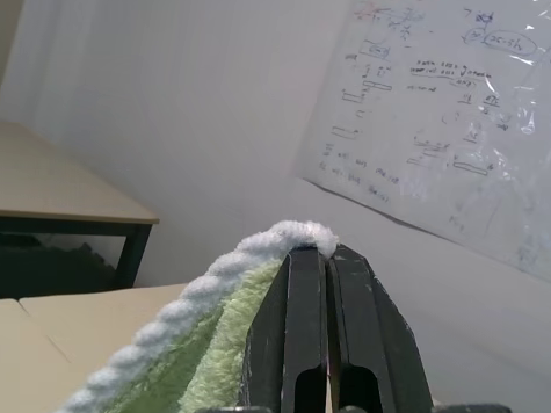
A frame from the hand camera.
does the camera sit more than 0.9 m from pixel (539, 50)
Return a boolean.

true

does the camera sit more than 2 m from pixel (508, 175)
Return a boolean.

false

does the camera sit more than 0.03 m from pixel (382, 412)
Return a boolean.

true

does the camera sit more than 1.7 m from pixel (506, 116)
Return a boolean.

false

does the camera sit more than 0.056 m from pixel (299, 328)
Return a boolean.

true

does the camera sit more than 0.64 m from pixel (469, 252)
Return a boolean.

true

